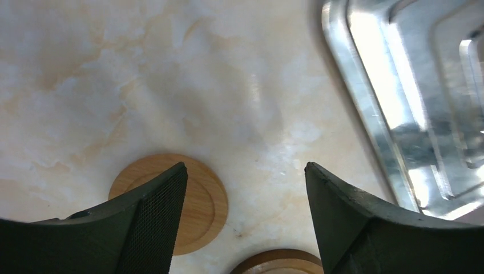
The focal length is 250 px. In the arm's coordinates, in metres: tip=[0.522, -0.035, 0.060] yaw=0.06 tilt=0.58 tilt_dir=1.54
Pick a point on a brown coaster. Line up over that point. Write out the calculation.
Brown coaster: pixel (205, 204)
Spot straight below the gripper: (243, 149)
Offset right in the image: about -0.030 m
Offset up in the image: about -0.044 m
Image right, in the arm's axes = (cos(yaw), sin(yaw)) = (cos(0.06), sin(0.06)) = (0.998, 0.060)
Image up, in the arm's axes = (-sin(yaw), cos(yaw)) = (-0.060, 0.998)
Move = offset right * image right + offset up * image up = -0.030 * (0.998, 0.060) + (-0.044) * (-0.060, 0.998) = (-0.027, -0.046) m
Goal = tip + move = (0.522, -0.035) + (-0.027, -0.046) = (0.495, -0.081) m
Distance to move = sqrt((-0.027)^2 + (-0.046)^2) = 0.053 m
Lined up already (within 0.02 m)? 0.053 >= 0.02, so no
